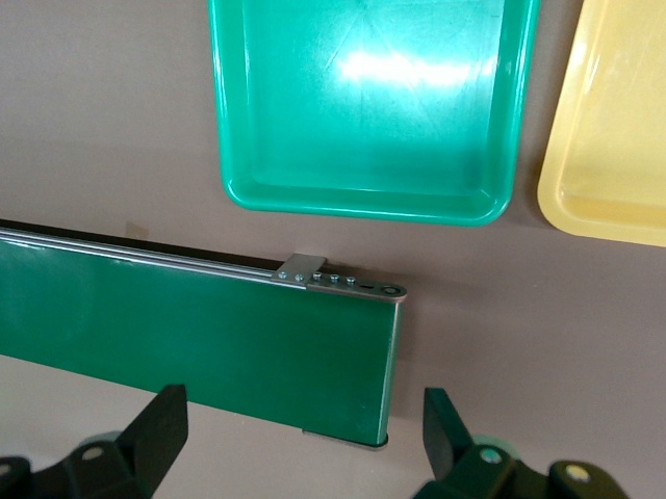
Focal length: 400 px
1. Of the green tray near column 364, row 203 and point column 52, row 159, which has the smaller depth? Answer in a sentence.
The nearer to the camera, of the green tray near column 364, row 203 and point column 52, row 159, is the green tray near column 364, row 203.
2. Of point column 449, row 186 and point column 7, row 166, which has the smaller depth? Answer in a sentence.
The nearer to the camera, of point column 449, row 186 and point column 7, row 166, is point column 449, row 186.
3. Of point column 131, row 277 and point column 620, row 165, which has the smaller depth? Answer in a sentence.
The nearer to the camera, of point column 131, row 277 and point column 620, row 165, is point column 620, row 165.
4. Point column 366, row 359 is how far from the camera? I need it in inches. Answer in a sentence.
In this image, the depth of point column 366, row 359 is roughly 13.5 inches.
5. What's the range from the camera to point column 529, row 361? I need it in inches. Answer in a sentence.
Point column 529, row 361 has a depth from the camera of 14.9 inches.
